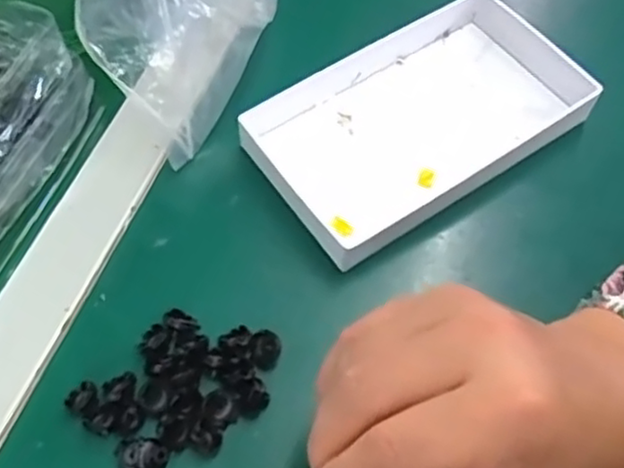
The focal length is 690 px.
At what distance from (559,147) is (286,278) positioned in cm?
17.5

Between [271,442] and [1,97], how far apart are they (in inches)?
9.12

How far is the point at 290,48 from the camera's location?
43.4 cm

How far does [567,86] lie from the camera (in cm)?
39.6

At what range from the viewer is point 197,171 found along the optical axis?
38.4cm

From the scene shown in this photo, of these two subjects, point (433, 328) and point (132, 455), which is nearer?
point (433, 328)

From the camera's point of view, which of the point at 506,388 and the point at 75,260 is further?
the point at 75,260

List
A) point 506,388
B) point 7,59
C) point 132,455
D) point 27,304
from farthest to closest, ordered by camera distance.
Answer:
1. point 7,59
2. point 27,304
3. point 132,455
4. point 506,388

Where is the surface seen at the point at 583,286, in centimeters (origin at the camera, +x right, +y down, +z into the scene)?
(13.4, 2.6, 35.1)

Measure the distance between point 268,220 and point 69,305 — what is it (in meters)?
0.110

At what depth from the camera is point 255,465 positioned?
310mm

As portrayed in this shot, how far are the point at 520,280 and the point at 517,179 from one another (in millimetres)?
64

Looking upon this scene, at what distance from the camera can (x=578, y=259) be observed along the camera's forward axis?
360mm

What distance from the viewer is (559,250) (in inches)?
14.30

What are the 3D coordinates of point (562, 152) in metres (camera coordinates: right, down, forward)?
(0.141, -0.046, 0.397)

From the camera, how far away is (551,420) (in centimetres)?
19.4

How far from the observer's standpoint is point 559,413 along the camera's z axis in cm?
19.5

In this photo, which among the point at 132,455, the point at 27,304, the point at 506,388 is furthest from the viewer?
the point at 27,304

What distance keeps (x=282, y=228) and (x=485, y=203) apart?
0.111 meters

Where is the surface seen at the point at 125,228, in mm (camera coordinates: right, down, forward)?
(-100, -3, 365)

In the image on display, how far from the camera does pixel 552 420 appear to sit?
193 mm

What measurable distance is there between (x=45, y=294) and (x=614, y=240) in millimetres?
294

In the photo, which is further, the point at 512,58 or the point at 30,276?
the point at 512,58
